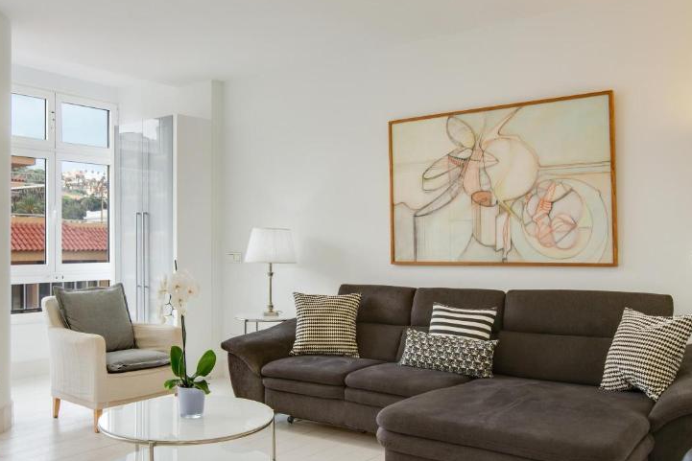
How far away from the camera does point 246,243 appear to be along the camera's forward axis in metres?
5.82

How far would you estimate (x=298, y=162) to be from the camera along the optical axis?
5.49m

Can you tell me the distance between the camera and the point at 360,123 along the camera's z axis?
5169 mm

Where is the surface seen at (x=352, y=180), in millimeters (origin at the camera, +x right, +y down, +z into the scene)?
(50, -380, 5192)

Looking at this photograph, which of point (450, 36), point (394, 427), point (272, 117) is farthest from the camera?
point (272, 117)

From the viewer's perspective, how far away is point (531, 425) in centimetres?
273

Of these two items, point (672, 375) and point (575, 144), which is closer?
point (672, 375)

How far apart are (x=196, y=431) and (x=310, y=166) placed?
2971 millimetres

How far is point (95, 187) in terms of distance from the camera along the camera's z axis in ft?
21.5

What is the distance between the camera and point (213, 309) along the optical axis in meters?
5.85

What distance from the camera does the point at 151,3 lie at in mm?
4074

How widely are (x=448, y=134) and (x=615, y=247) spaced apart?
1340mm

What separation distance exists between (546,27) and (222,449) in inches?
126

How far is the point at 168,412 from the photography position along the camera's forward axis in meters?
3.14

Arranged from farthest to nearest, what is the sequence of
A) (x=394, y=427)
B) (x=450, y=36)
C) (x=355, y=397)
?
1. (x=450, y=36)
2. (x=355, y=397)
3. (x=394, y=427)

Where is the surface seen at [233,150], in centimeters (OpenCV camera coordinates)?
(-98, -69, 591)

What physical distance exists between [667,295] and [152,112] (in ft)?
15.5

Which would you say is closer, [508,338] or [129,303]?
[508,338]

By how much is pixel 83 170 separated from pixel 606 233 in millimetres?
4730

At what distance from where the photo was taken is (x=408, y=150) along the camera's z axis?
193 inches

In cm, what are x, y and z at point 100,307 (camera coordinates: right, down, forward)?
(-170, 53, 462)

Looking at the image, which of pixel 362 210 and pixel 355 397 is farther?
pixel 362 210

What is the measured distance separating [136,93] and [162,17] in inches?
93.3
